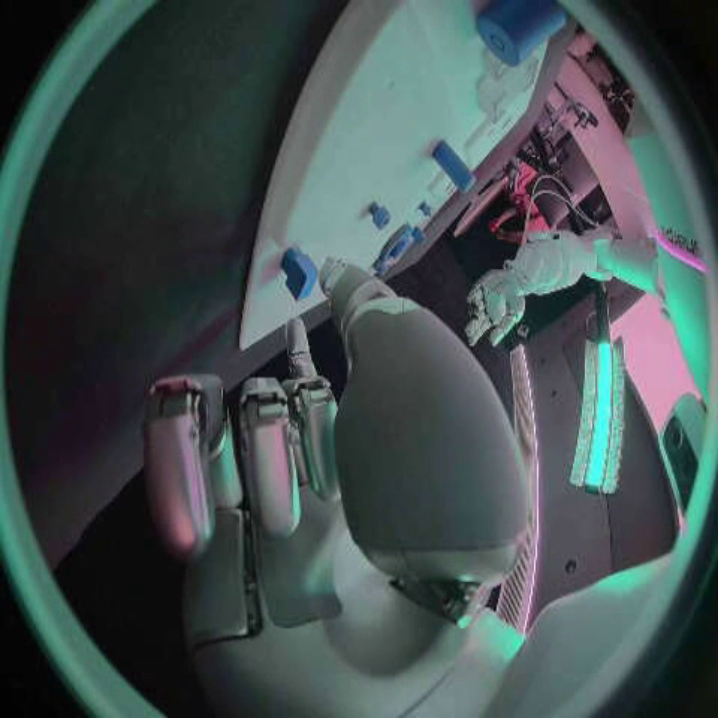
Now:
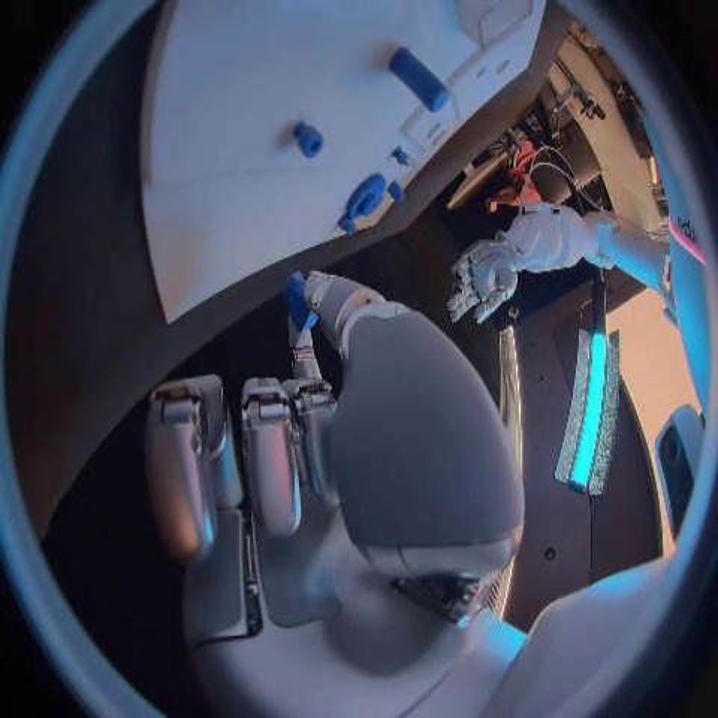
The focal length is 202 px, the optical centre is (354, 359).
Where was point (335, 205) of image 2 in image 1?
[374, 252]
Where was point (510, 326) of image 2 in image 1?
[521, 345]
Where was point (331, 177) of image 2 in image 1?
[376, 232]
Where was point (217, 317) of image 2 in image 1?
[270, 347]
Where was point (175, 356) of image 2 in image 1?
[232, 381]
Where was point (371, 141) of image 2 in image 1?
[408, 202]
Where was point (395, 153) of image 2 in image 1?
[421, 206]
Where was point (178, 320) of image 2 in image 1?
[245, 348]
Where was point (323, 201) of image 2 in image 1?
[367, 250]
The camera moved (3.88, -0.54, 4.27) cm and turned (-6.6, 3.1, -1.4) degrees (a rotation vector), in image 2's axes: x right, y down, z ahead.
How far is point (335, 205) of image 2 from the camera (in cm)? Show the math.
Same point in image 1: (374, 252)
Lens distortion: too large to triangulate
Estimated depth ≈ 21.1 cm
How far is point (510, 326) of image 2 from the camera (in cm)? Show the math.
Same point in image 1: (521, 345)
Lens distortion: too large to triangulate
Estimated depth ≈ 218.2 cm
